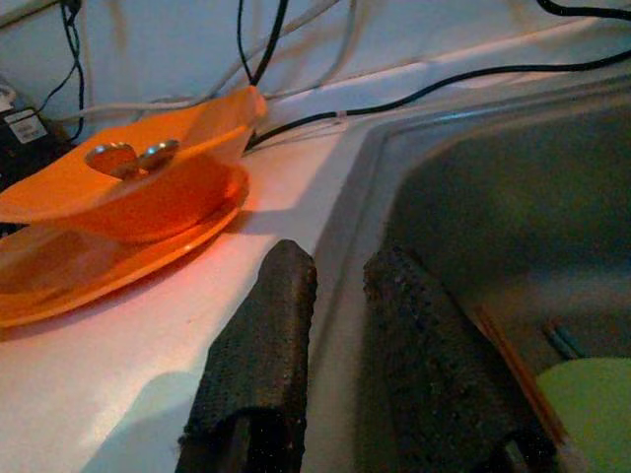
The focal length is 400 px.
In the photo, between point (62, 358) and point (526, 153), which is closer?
point (62, 358)

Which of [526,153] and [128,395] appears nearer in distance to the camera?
[128,395]

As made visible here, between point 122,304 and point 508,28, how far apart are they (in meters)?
0.372

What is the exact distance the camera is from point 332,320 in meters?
0.160

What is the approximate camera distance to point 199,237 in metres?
0.239

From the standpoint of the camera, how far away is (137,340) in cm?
18.7

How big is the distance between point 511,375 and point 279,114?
398 mm

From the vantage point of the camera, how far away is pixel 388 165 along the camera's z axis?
283 mm

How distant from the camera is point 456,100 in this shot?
35.5 cm

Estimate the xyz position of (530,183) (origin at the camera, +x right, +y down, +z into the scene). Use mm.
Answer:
(164, -36, 299)

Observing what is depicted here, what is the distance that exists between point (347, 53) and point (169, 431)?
1.171ft

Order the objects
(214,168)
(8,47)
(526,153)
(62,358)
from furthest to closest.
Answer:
(8,47) > (526,153) > (214,168) > (62,358)

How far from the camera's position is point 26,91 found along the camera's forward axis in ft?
1.686

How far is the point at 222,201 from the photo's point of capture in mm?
270

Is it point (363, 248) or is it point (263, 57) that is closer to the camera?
point (363, 248)

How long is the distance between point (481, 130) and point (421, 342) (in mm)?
265

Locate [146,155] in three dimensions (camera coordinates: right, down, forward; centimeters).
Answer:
(-8.6, -3.9, 20.1)

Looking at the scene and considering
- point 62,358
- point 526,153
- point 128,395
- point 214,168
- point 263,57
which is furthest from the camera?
point 263,57

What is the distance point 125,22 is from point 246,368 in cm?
47.0

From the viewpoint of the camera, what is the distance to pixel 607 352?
0.932 ft

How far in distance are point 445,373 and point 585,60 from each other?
0.371 meters

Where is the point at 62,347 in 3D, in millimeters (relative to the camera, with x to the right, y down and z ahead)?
(-128, 59, 200)

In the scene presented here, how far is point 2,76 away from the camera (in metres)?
0.514
